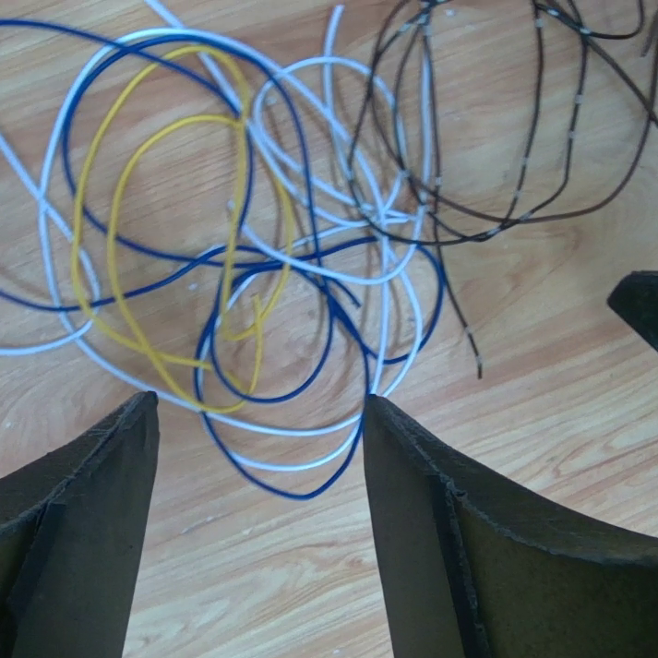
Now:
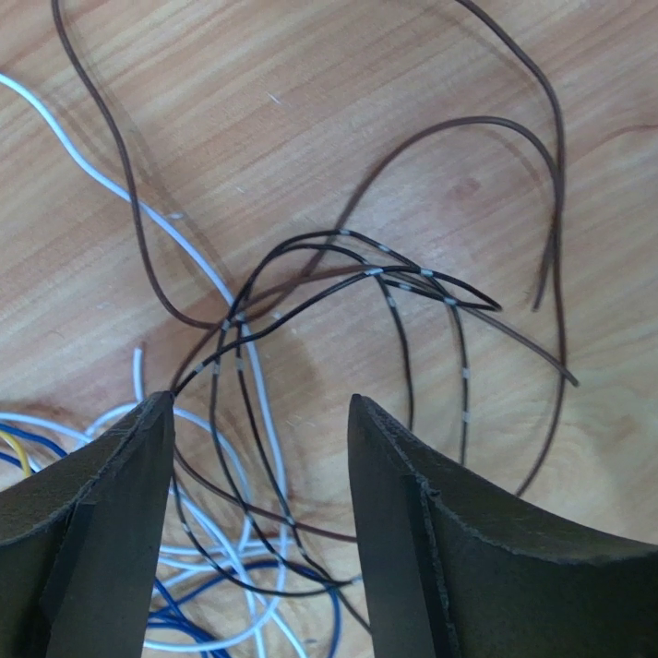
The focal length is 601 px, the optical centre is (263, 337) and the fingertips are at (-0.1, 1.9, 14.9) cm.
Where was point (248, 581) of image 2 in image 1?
[389, 233]
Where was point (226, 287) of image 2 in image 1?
out of view
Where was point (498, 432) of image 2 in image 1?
[591, 161]
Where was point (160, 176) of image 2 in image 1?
out of view
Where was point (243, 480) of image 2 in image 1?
[404, 149]
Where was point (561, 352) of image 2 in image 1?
[651, 102]
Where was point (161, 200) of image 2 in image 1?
out of view
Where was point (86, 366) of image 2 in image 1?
[286, 16]
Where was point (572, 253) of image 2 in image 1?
out of view
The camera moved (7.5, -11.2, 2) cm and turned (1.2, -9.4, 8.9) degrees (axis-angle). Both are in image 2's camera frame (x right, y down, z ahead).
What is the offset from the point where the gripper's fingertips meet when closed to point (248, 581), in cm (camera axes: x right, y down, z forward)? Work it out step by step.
In image 1: (389, 233)
Lens distortion: small
Without the rotation = (389, 233) rotated by (-1.2, 9.4, -8.9) degrees = (478, 214)
Shift in y = 214 - 581 = -367 px
Pixels from centre = 214 - 337 = -123 px
Depth = (focal length * move down - pixels from centre * move ahead) / shift = (601 * (-11.2) - (-123) * 2) / (-367) = (-6731.2 - (-246)) / (-367) = -6485.2 / (-367) = 17.7 cm
Right of the camera = (x - centre x) * depth / focal length = (248 - 263) * 17.7 / 601 = -0.4 cm
Down from the camera = (y - centre y) * depth / focal length = (581 - 337) * 17.7 / 601 = 7.2 cm
Offset = (right, down, depth) - fingertips = (-0.4, 7.2, 17.7) - (-0.1, 1.9, 14.9) = (-0.3, 5.3, 2.8) cm
Is that point where the fingertips would close? no
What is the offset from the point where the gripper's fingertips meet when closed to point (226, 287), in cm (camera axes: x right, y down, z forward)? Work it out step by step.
In image 1: out of view, so can't triangulate
Estimated depth ≈ 17.2 cm
Right of the camera = (x - centre x) * depth / focal length = (226 - 263) * 17.2 / 601 = -1.1 cm
Down from the camera = (y - centre y) * depth / focal length = (287 - 337) * 17.2 / 601 = -1.4 cm
Offset = (right, down, depth) - fingertips = (-1.1, -1.4, 17.2) - (-0.1, 1.9, 14.9) = (-1.0, -3.3, 2.3) cm
Is that point where the fingertips would close? no
